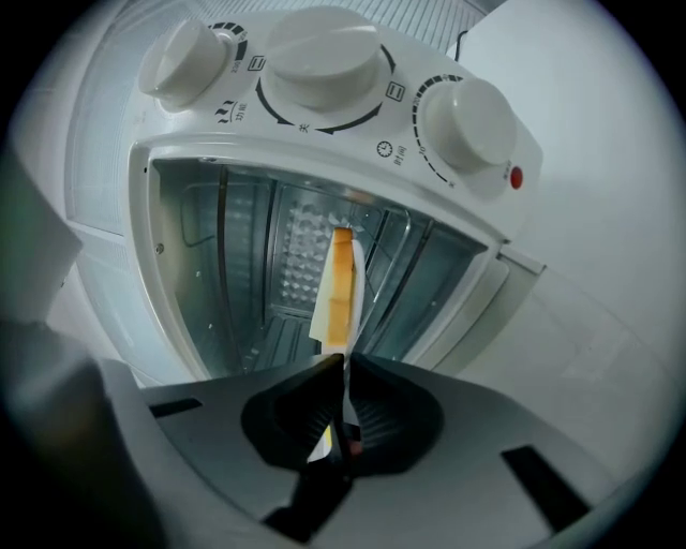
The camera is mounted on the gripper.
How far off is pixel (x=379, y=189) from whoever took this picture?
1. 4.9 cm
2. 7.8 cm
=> 2
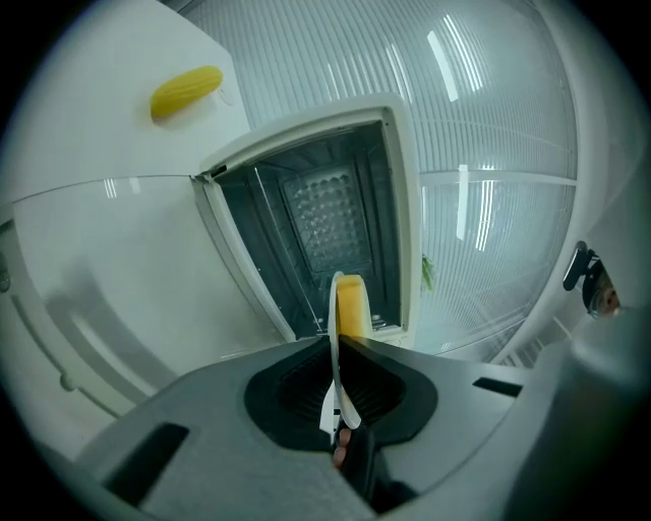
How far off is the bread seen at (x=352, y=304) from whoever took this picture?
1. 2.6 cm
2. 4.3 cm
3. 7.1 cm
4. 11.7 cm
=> 4
